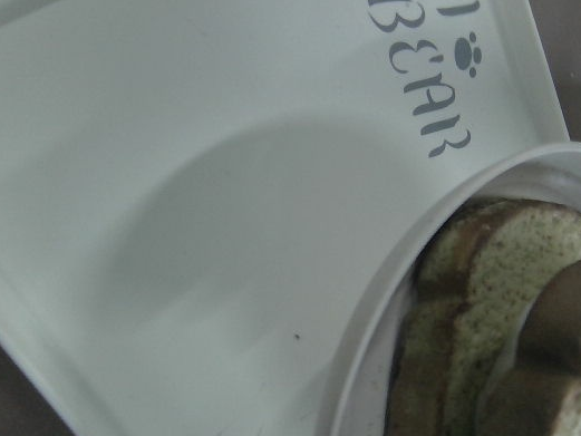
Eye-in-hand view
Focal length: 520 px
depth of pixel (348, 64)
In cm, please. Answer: About 20.9 centimetres.
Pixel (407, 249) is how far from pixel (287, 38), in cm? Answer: About 9.1 centimetres.
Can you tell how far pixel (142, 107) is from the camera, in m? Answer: About 0.165 metres.
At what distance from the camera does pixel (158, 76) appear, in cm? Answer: About 16.8 centimetres.
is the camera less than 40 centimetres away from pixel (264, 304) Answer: Yes.
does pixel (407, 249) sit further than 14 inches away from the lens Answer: No.
